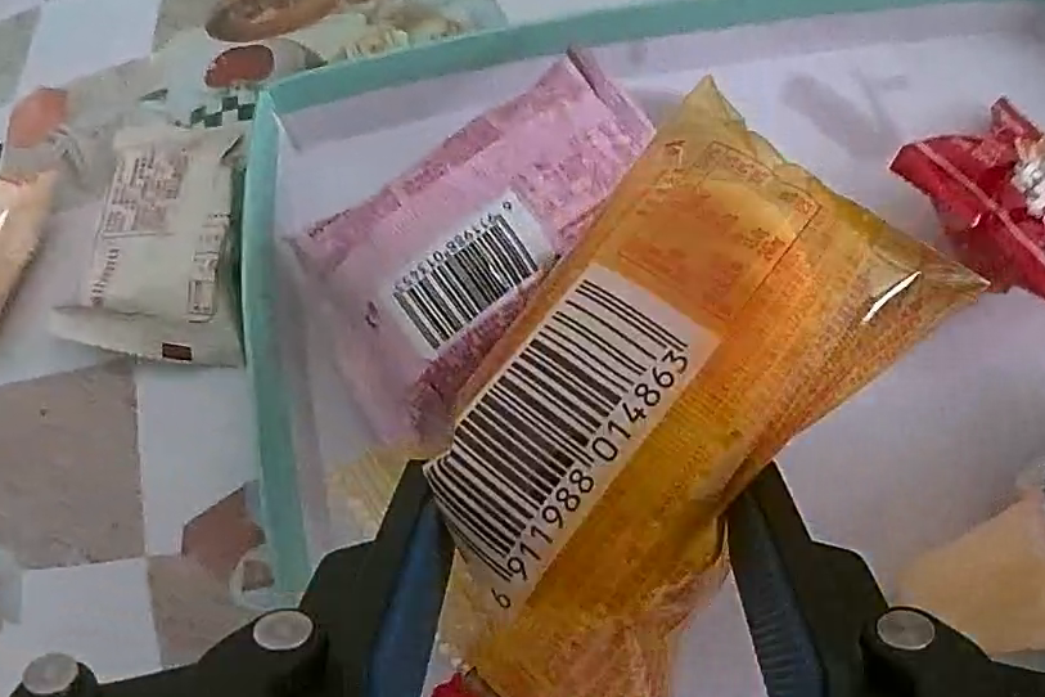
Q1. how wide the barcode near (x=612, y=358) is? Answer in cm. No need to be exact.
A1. 2 centimetres.

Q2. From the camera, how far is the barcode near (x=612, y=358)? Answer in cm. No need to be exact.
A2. 11 centimetres.

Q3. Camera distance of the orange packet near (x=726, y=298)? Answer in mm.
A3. 111 millimetres.

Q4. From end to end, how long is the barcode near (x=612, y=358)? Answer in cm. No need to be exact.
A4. 4 centimetres.

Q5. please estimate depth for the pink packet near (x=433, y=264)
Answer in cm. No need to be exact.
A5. 18 centimetres.

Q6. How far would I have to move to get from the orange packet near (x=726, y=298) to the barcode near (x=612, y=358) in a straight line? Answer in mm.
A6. 19 millimetres.

